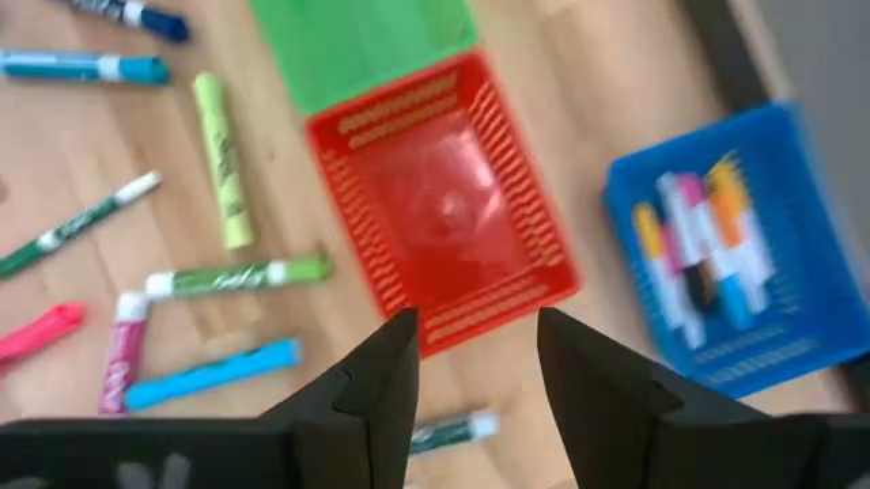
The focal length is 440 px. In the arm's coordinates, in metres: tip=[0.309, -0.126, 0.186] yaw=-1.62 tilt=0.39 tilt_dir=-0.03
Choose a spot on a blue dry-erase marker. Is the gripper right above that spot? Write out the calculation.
Blue dry-erase marker: at (279, 355)
Going straight down, the gripper lands at: (453, 282)
Error right in the picture: about -0.116 m
Error up in the picture: about -0.049 m
Picture right, in the arm's axes = (cos(yaw), sin(yaw)) = (cos(-1.62), sin(-1.62)) = (-0.049, -0.999)
Picture up, in the arm's axes = (-sin(yaw), cos(yaw)) = (0.999, -0.049)
Move = error right * picture right + error up * picture up = -0.116 * (-0.049, -0.999) + (-0.049) * (0.999, -0.049) = (-0.043, 0.118) m
Target = tip + move = (0.309, -0.126) + (-0.043, 0.118) = (0.266, -0.008) m
Length of the move = sqrt((-0.043)^2 + 0.118^2) = 0.126 m
Lined up (within 0.02 m)? 0.126 >= 0.02, so no
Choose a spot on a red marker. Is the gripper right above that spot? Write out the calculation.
Red marker: at (56, 325)
Going straight down, the gripper lands at: (453, 282)
Error right in the picture: about -0.268 m
Error up in the picture: about -0.030 m
Picture right, in the arm's axes = (cos(yaw), sin(yaw)) = (cos(-1.62), sin(-1.62)) = (-0.049, -0.999)
Picture up, in the arm's axes = (-sin(yaw), cos(yaw)) = (0.999, -0.049)
Move = error right * picture right + error up * picture up = -0.268 * (-0.049, -0.999) + (-0.030) * (0.999, -0.049) = (-0.017, 0.269) m
Target = tip + move = (0.309, -0.126) + (-0.017, 0.269) = (0.292, 0.143) m
Length of the move = sqrt((-0.017)^2 + 0.269^2) = 0.270 m
Lined up (within 0.02 m)? 0.270 >= 0.02, so no
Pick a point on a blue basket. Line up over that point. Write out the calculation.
Blue basket: at (808, 333)
Going straight down, the gripper lands at: (453, 282)
Error right in the picture: about 0.219 m
Error up in the picture: about -0.029 m
Picture right, in the arm's axes = (cos(yaw), sin(yaw)) = (cos(-1.62), sin(-1.62)) = (-0.049, -0.999)
Picture up, in the arm's axes = (-sin(yaw), cos(yaw)) = (0.999, -0.049)
Move = error right * picture right + error up * picture up = 0.219 * (-0.049, -0.999) + (-0.029) * (0.999, -0.049) = (-0.040, -0.217) m
Target = tip + move = (0.309, -0.126) + (-0.040, -0.217) = (0.269, -0.343) m
Length of the move = sqrt((-0.040)^2 + (-0.217)^2) = 0.221 m
Lined up already (within 0.02 m)? 0.221 >= 0.02, so no
